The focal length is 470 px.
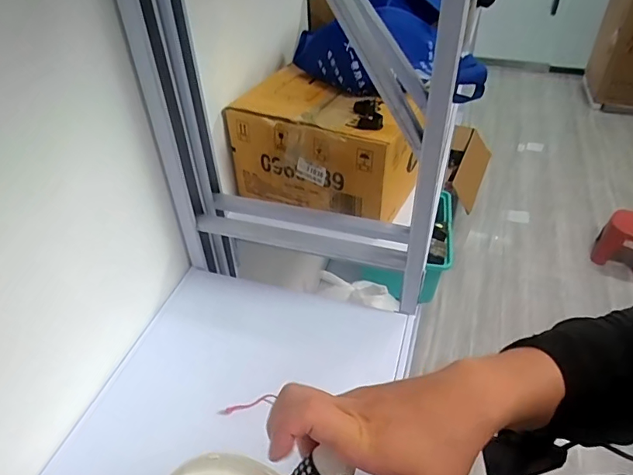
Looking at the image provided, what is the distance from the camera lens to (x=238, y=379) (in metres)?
0.744

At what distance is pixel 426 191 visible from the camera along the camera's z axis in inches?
28.28

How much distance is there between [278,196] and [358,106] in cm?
23.7

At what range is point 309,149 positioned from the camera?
84.2 centimetres

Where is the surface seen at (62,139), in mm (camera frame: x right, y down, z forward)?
(-334, -129, 615)

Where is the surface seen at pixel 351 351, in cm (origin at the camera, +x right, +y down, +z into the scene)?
(5.8, 18.6, 76.5)

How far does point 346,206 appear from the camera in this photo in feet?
2.913

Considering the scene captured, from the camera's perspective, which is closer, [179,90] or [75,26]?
[75,26]

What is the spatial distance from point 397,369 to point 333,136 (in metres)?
0.405

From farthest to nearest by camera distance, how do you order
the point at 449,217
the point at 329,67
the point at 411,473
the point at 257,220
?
the point at 449,217, the point at 329,67, the point at 257,220, the point at 411,473

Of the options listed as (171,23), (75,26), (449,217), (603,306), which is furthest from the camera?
(603,306)

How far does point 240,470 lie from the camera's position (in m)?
0.524

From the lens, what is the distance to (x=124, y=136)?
2.165 ft

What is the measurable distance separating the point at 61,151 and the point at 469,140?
2.233 meters

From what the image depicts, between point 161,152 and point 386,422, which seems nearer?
point 386,422

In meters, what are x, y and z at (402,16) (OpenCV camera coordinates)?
(0.185, -0.475, 1.006)

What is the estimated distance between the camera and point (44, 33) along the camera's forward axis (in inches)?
21.38

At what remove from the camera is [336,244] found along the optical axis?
2.482ft

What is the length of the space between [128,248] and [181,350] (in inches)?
7.00

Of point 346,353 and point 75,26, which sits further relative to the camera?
point 346,353

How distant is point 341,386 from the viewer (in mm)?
765

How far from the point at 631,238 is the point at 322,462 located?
224.3 cm

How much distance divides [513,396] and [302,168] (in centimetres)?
62.3
